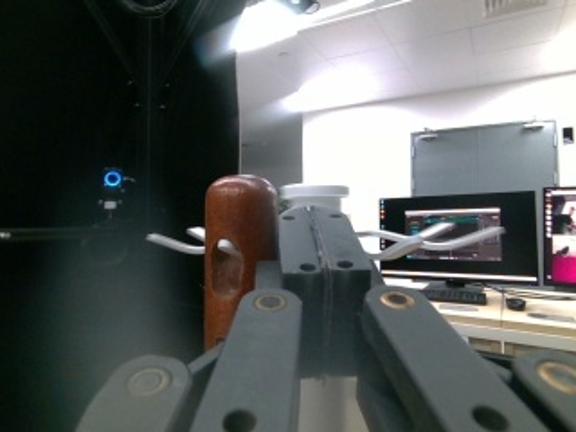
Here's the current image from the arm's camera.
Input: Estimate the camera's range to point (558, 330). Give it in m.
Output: Maybe 1.139 metres.
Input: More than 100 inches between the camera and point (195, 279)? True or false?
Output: false
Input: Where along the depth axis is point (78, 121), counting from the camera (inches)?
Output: About 54.4 inches.
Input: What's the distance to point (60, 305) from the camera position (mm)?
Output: The camera is 1343 millimetres from point (60, 305).
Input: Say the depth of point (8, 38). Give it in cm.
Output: The camera is 118.0 centimetres from point (8, 38).
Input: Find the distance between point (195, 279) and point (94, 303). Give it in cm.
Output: Close to 40.4 centimetres.
